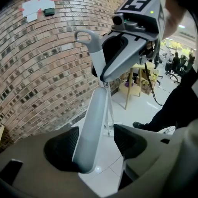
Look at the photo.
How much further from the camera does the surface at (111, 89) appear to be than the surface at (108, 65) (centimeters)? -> The surface at (111, 89) sits 109.2 centimeters further back.
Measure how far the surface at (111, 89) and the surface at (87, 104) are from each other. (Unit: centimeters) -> It's about 58.8 centimeters.
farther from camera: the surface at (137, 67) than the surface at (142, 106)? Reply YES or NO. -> NO
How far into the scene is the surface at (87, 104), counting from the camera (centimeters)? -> Looks like 91.3 centimeters.
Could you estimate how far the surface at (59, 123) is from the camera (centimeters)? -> 71.4 centimeters, roughly.
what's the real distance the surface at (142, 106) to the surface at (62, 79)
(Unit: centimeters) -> The distance is about 128.9 centimeters.
